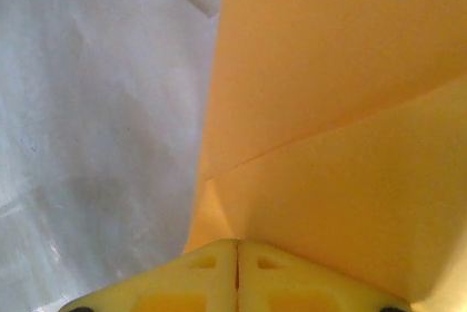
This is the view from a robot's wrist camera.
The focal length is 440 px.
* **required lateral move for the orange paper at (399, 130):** Right.
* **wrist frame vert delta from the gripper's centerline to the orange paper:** 3.9 centimetres up.
